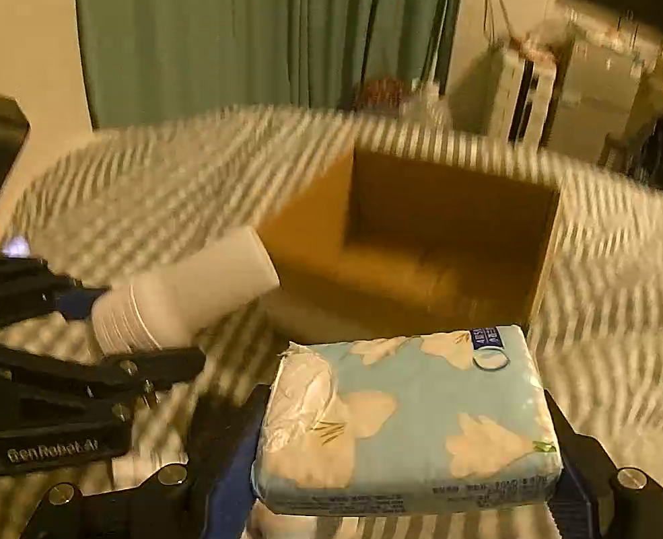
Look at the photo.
Query: Estimate the distance between the camera and the spot at (309, 73). Use metres.
Result: The camera is 2.254 m from the spot at (309, 73).
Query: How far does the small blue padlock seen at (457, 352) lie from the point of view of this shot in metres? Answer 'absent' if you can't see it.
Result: absent
Query: Figure out whether the spot at (466, 114) or the spot at (196, 409) is nearer the camera.
Result: The spot at (196, 409) sits closer.
Query: Of the blue tissue pack seen at (410, 418) and the spot at (78, 478), which has the smaller depth? Answer 'absent' if you can't see it.
Result: The blue tissue pack seen at (410, 418).
